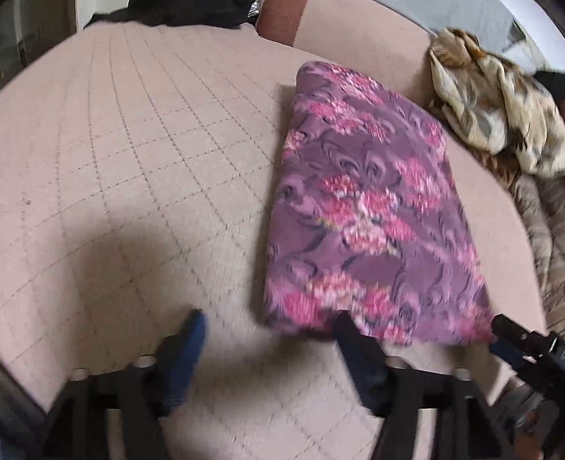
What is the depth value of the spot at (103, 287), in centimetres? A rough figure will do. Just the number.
12
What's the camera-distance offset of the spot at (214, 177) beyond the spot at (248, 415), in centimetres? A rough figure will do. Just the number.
7
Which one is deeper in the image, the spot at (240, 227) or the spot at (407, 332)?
spot at (240, 227)
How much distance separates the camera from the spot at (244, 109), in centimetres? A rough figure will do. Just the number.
25
